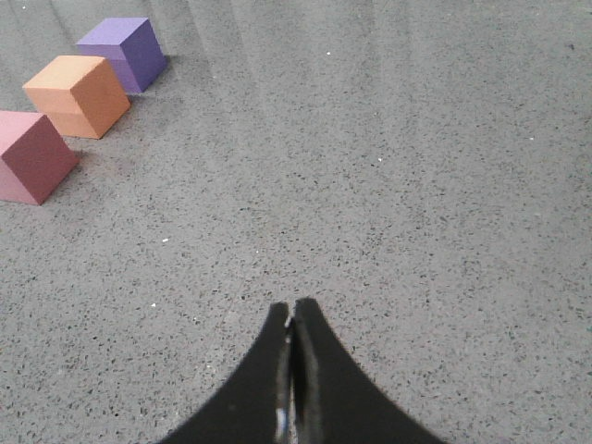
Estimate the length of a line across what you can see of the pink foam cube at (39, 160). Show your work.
True size ≈ 8.1 cm
Endpoints: (39, 113), (39, 203)
Apparent size = 203 - 113 = 90 px
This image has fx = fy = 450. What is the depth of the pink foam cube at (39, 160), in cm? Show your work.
Depth = focal length · true size / apparent size = 450 · 8.1 / 90 = 40.5 cm
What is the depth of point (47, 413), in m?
0.281
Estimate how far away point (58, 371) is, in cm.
30.0
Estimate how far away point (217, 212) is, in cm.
37.4
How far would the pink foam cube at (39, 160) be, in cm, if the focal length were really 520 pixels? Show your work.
Depth = focal length · true size / apparent size = 520 · 8.1 / 90 = 46.8 cm
